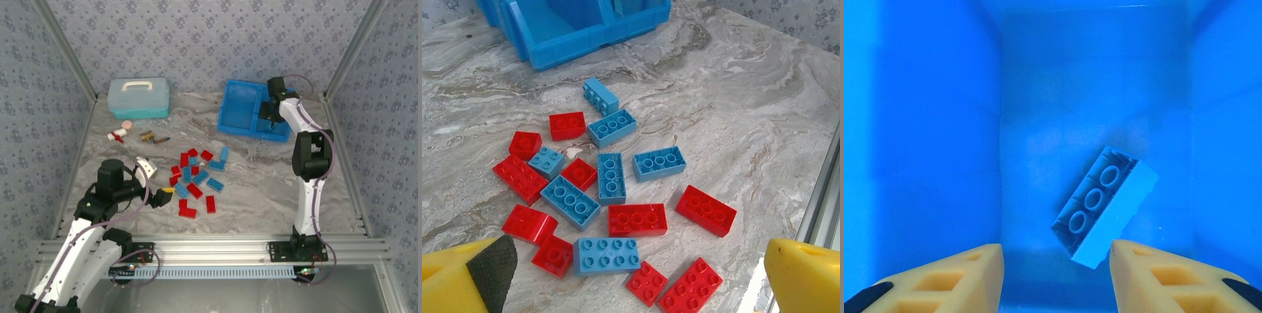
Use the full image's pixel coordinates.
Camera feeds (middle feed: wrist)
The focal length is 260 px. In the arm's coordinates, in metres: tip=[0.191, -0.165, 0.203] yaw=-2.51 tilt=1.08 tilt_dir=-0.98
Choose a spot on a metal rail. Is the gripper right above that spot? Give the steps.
Metal rail: at (827, 196)
Spot straight below the gripper: (622, 309)
Gap right in the picture ≈ 0.282 m
Gap up in the picture ≈ 0.140 m
Picture right, in the arm's axes = (cos(yaw), sin(yaw)) = (cos(-2.51), sin(-2.51)) = (-0.807, -0.590)
Picture up, in the arm's axes = (-sin(yaw), cos(yaw)) = (0.590, -0.807)
Move = gap right × picture right + gap up × picture up = 0.282 × (-0.807, -0.590) + 0.140 × (0.590, -0.807) = (-0.145, -0.279) m
Target = tip + move = (0.191, -0.165) + (-0.145, -0.279) = (0.046, -0.444) m
Length of the move = √((-0.145)² + (-0.279)²) = 0.314 m
Lined up (within 0.02 m)? 0.314 ≥ 0.02, so no
